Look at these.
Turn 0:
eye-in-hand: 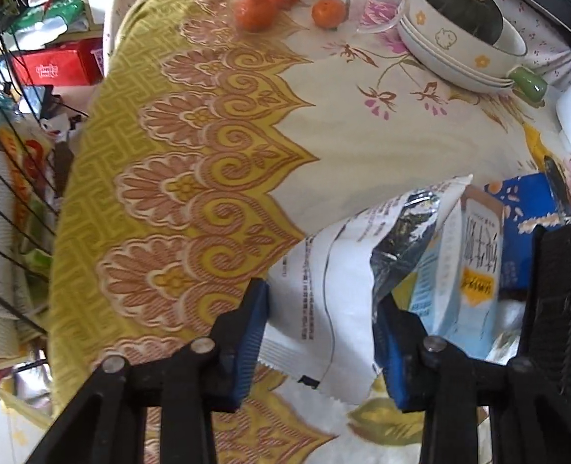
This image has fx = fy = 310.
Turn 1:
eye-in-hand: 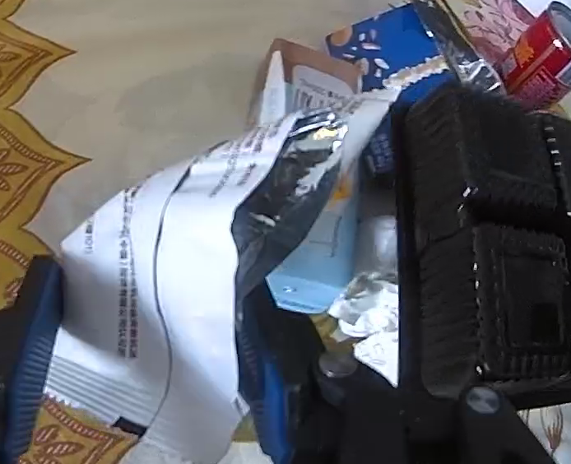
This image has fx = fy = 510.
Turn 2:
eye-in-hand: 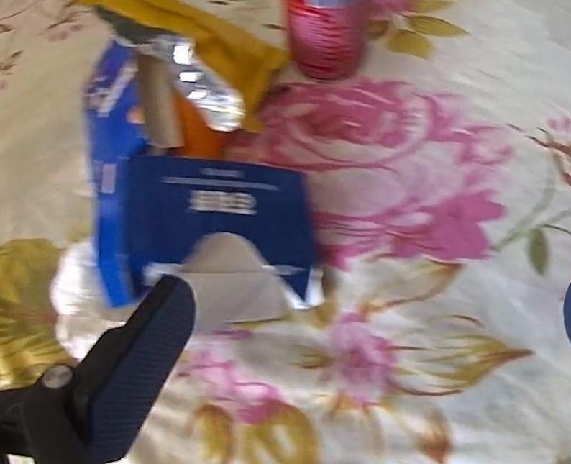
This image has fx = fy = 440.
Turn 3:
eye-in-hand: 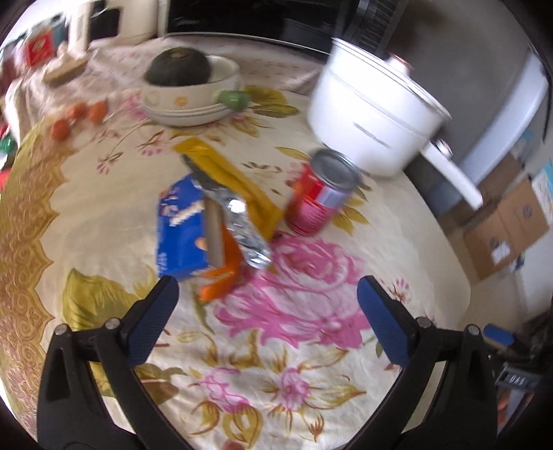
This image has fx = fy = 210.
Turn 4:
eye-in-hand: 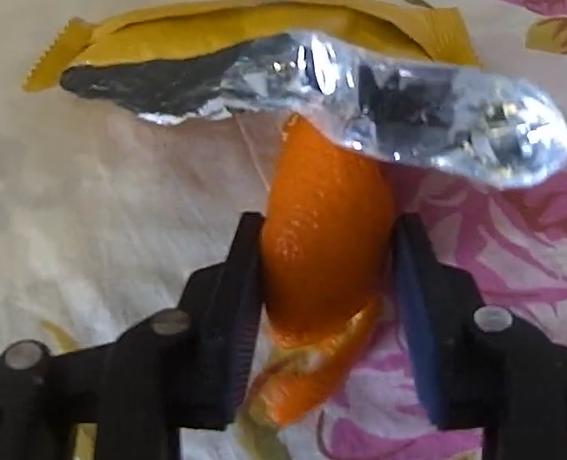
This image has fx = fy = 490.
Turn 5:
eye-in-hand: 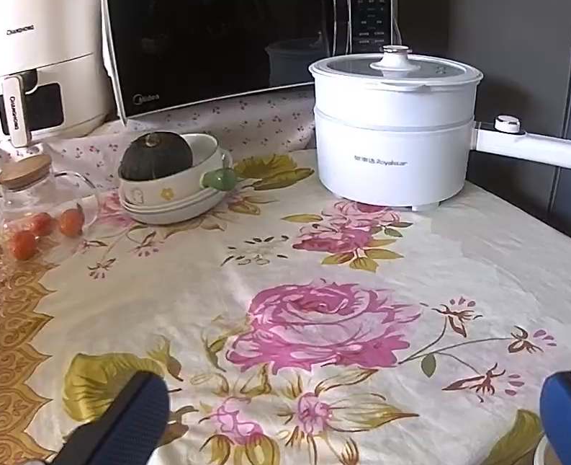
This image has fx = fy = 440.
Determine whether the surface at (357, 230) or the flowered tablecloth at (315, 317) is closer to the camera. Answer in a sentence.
The surface at (357, 230) and the flowered tablecloth at (315, 317) differ in depth, and the closer of them is the flowered tablecloth at (315, 317).
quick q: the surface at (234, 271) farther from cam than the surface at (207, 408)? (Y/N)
Y
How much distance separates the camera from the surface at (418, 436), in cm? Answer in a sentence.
The picture puts the surface at (418, 436) at a depth of 27.8 cm.
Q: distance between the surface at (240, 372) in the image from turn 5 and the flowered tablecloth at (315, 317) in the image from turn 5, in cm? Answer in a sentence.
In the real scene, the surface at (240, 372) in the image from turn 5 and the flowered tablecloth at (315, 317) in the image from turn 5 are separated by 8.9 cm, point to point.
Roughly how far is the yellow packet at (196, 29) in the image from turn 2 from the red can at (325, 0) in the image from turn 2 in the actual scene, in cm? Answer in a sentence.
The 3D distance between the yellow packet at (196, 29) in the image from turn 2 and the red can at (325, 0) in the image from turn 2 comes to 7.1 cm.
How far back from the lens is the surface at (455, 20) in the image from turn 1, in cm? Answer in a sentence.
From the look of it, the surface at (455, 20) in the image from turn 1 is 25.4 cm from the camera.
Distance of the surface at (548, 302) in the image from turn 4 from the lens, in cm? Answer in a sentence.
The estimated depth of the surface at (548, 302) in the image from turn 4 from the camera is 12.6 cm.
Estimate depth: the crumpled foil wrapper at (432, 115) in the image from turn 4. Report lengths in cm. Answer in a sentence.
The crumpled foil wrapper at (432, 115) in the image from turn 4 sits 8.7 cm from the camera.
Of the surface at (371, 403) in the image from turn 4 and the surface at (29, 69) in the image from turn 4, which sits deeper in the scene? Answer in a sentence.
Comparing how far the surface at (371, 403) in the image from turn 4 and the surface at (29, 69) in the image from turn 4 are from the camera, the farther is the surface at (29, 69) in the image from turn 4.
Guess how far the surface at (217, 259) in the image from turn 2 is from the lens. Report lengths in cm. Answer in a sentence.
The surface at (217, 259) in the image from turn 2 has a depth from the camera of 18.7 cm.
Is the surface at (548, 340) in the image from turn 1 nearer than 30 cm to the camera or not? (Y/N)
Y
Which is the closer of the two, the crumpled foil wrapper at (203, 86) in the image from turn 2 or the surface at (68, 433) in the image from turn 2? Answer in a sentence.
The nearer to the camera, of the crumpled foil wrapper at (203, 86) in the image from turn 2 and the surface at (68, 433) in the image from turn 2, is the surface at (68, 433) in the image from turn 2.
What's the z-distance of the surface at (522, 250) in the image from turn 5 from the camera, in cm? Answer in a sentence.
From where the picture was taken, the surface at (522, 250) in the image from turn 5 is about 46.0 cm away.
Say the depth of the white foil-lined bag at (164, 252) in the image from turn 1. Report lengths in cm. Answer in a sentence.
The white foil-lined bag at (164, 252) in the image from turn 1 has a depth from the camera of 9.2 cm.
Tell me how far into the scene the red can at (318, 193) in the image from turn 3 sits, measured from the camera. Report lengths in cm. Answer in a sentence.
From the lens, the red can at (318, 193) in the image from turn 3 is about 16.9 cm away.
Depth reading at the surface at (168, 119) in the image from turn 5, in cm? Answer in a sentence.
From the lens, the surface at (168, 119) in the image from turn 5 is about 68.6 cm away.
